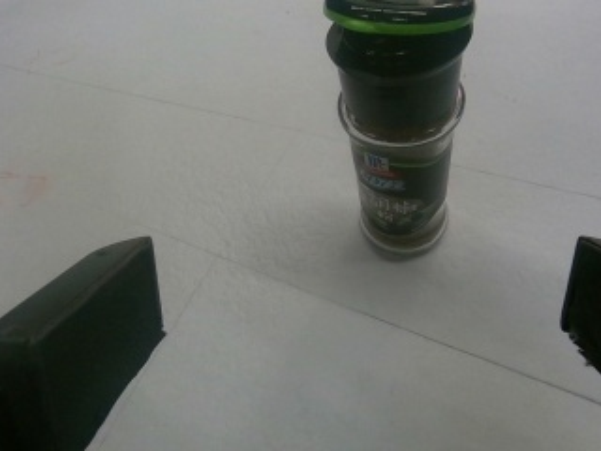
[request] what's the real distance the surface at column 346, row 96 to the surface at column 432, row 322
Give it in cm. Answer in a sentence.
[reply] My estimate is 10.3 centimetres.
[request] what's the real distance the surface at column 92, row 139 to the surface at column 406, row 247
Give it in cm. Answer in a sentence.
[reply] My estimate is 23.3 centimetres.
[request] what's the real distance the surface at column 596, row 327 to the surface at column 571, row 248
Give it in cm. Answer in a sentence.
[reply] My estimate is 11.4 centimetres.
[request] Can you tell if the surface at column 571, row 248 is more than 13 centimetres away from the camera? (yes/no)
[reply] yes
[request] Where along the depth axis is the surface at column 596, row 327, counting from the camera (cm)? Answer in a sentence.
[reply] That's 8.0 centimetres.
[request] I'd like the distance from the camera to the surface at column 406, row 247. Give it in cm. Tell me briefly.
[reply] Roughly 18.4 centimetres from the viewpoint.
